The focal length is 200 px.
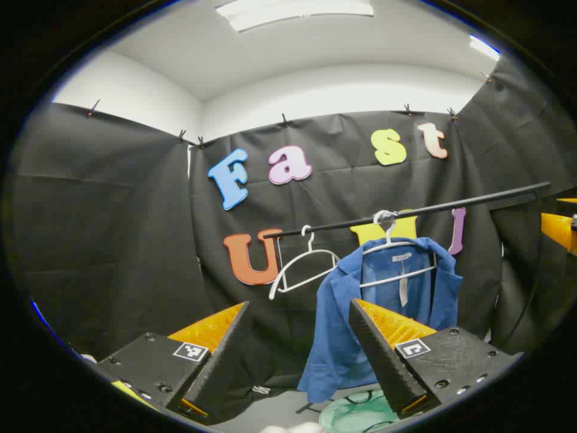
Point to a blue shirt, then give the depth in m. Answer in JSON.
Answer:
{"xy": [338, 337], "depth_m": 0.350}

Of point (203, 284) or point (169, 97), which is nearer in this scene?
point (203, 284)

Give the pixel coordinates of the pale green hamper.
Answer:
(359, 412)

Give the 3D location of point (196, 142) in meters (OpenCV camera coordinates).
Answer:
(-0.612, -0.547, 1.076)

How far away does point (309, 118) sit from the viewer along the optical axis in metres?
0.962

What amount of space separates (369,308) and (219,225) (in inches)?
37.18

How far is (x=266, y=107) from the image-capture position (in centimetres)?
146.8

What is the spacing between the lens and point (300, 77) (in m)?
1.477

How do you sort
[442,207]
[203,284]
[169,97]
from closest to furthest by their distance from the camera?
1. [442,207]
2. [203,284]
3. [169,97]

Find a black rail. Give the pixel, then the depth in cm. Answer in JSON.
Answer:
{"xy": [428, 209], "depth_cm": 33.7}

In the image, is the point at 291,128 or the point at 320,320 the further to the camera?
the point at 291,128

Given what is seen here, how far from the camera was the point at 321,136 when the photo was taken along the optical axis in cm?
93.7

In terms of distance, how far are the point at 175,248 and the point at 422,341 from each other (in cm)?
96.7

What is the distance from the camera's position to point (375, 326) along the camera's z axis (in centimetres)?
8.7

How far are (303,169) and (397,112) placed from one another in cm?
74.0

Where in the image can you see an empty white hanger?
(302,270)

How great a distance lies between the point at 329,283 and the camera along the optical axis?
401 millimetres

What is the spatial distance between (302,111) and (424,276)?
1.583 meters

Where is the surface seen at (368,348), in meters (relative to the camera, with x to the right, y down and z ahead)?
(0.046, 0.090, 0.082)

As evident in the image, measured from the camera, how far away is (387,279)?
39.5 centimetres

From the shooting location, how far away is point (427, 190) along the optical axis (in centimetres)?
76.1
